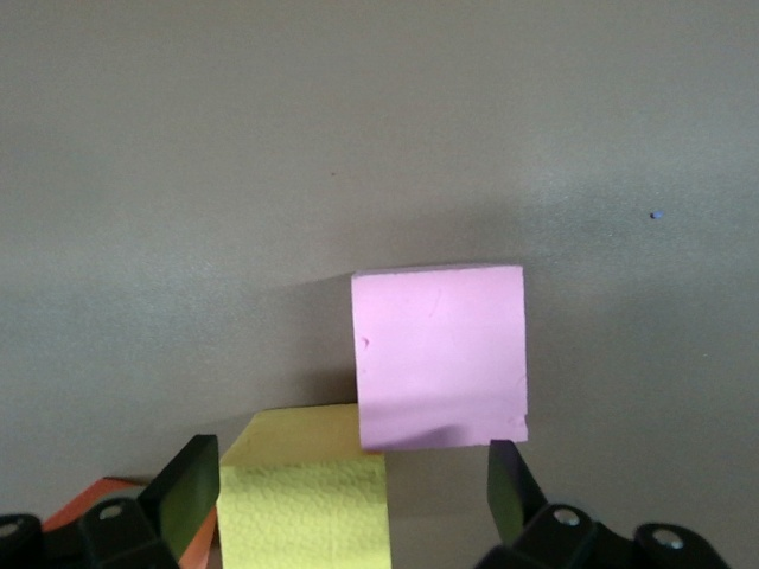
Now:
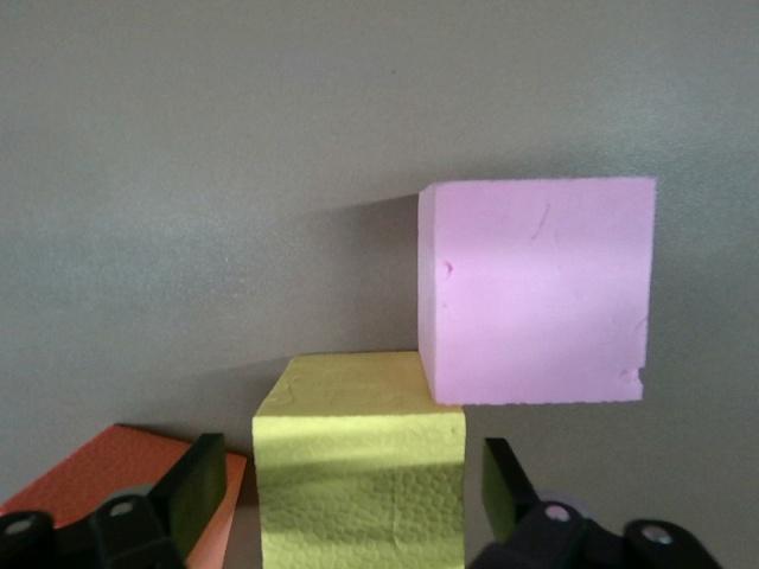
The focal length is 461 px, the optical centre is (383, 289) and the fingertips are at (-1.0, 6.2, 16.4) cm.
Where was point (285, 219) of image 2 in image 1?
[247, 296]
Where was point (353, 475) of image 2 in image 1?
[296, 513]
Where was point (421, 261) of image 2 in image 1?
[355, 331]
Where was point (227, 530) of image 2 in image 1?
[203, 565]
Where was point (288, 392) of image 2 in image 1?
[246, 445]
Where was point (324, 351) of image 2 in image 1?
[284, 406]
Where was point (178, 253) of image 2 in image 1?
[159, 327]
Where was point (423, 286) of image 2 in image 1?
[356, 352]
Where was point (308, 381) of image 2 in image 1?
[266, 433]
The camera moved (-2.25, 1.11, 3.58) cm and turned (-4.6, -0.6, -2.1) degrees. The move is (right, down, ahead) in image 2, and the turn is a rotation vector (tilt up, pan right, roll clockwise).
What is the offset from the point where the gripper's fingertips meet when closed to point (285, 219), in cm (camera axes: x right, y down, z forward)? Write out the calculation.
In image 1: (247, 296)
Lens distortion: small
Without the rotation = (247, 296) rotated by (4.6, 0.6, 2.1) degrees = (252, 254)
Disparity in y = 254 - 219 = 35 px
Pixels from centre = 254 - 289 = -35 px
Depth = (focal length × move down - pixels from centre × move ahead) / disparity = (461 × 1.11 - (-35) × 3.58) / 35 = (511.71 - (-125.3)) / 35 = 637.01 / 35 = 18.2 cm
Right of the camera = (x - centre x) × depth / focal length = (285 - 383) × 18.2 / 461 = -3.9 cm
Down from the camera = (y - centre y) × depth / focal length = (219 - 289) × 18.2 / 461 = -2.8 cm
From the fingertips = (right, down, depth) - fingertips = (-3.9, -2.8, 18.2) - (-1.0, 6.2, 16.4) = (-2.9, -9.0, 1.8) cm
Would the fingertips close on that exact spot? no
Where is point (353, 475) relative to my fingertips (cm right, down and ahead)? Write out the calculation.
In image 1: (296, 513)
Lens distortion: small
Without the rotation = (296, 513) rotated by (4.6, 0.6, 2.1) degrees = (297, 465)
Disparity in x = 297 - 353 = -56 px
Pixels from centre = 297 - 383 = -86 px
Depth = (focal length × move right - pixels from centre × move ahead) / disparity = (461 × (-2.25) - (-86) × 3.58) / (-56) = (-1037.25 - (-307.88)) / (-56) = -729.37 / (-56) = 13.0 cm
Right of the camera = (x - centre x) × depth / focal length = (353 - 383) × 13.0 / 461 = -0.8 cm
Down from the camera = (y - centre y) × depth / focal length = (475 - 289) × 13.0 / 461 = 5.2 cm
From the fingertips = (right, down, depth) - fingertips = (-0.8, 5.2, 13.0) - (-1.0, 6.2, 16.4) = (0.2, -1.0, -3.4) cm
Would the fingertips close on that exact spot? maybe
